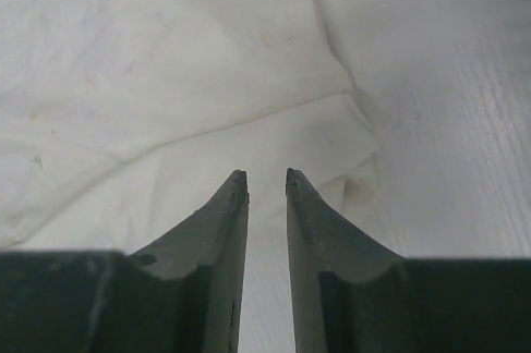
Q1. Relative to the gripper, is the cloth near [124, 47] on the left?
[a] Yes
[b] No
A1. a

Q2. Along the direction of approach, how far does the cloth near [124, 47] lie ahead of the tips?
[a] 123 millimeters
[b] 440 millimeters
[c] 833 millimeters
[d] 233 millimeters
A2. a

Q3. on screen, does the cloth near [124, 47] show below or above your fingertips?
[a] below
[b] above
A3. b

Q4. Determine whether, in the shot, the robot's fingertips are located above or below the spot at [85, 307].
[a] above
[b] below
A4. a

